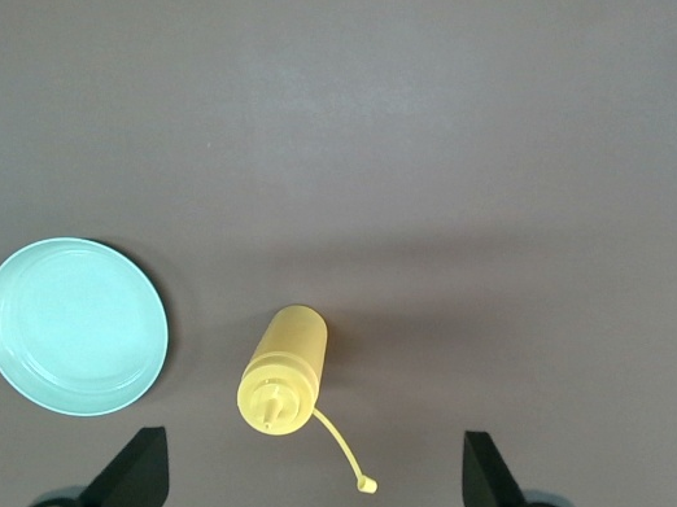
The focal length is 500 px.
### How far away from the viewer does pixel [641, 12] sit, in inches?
It's roughly 19.0 inches from the lens.

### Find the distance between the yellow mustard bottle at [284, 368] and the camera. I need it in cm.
I'd say 39.0 centimetres.

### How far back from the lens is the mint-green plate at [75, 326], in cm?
I'd estimate 55.9 centimetres.

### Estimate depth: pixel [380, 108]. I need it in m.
0.510 metres.

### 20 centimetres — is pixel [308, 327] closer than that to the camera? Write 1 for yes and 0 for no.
0

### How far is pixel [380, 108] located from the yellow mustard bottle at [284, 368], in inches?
Around 11.0 inches.

